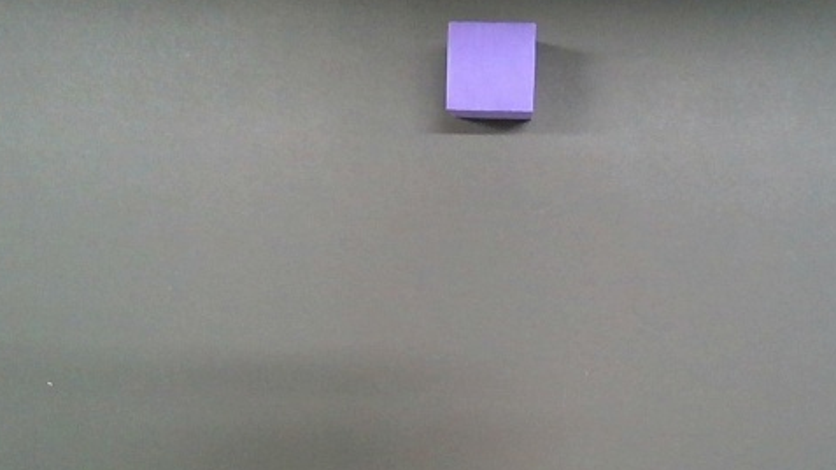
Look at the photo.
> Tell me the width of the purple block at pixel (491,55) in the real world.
59 mm or so.
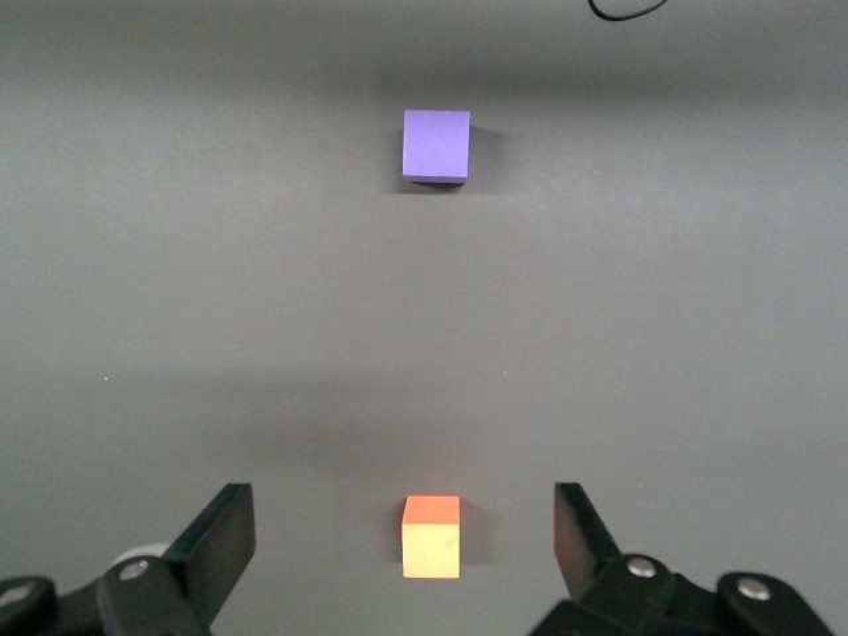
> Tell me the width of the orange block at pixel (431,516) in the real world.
61 mm or so.
